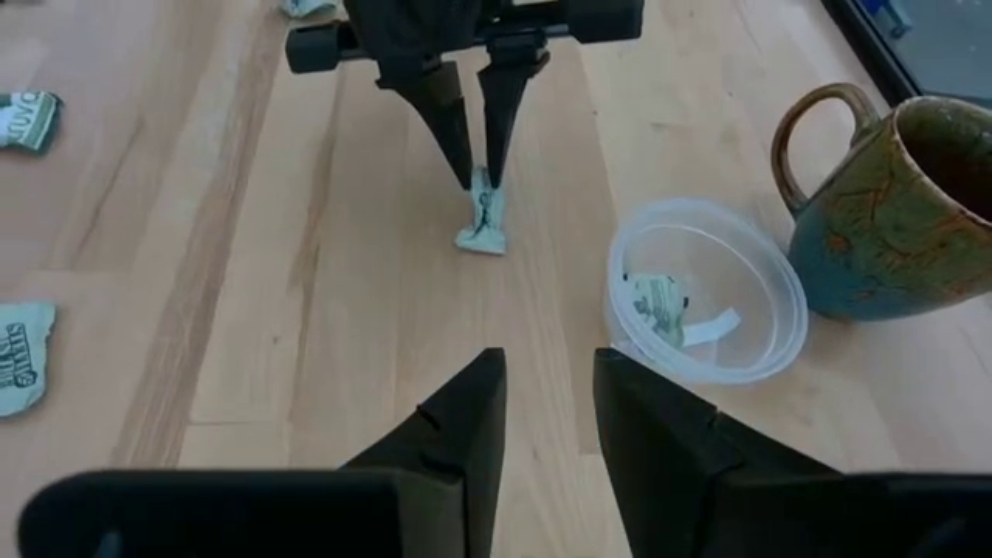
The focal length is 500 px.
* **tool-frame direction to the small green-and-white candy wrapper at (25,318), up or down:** down
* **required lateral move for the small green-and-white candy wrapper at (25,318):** left
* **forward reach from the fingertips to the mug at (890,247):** 5.6 in
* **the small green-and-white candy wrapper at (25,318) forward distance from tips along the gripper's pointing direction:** 4.6 in
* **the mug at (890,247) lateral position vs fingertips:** right: 7.2 in
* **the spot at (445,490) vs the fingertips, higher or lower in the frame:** lower
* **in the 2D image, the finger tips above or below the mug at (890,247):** below
